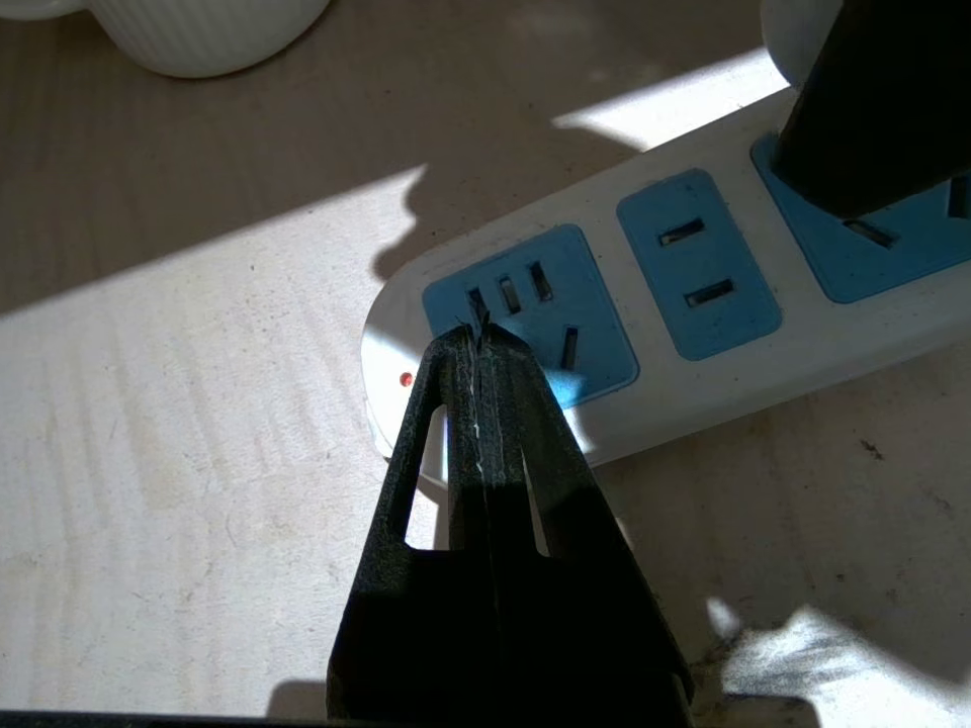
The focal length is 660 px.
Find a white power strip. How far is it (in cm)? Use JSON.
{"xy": [835, 342], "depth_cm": 10.8}
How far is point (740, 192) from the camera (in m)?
0.117
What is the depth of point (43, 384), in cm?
19.7
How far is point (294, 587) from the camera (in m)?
0.160
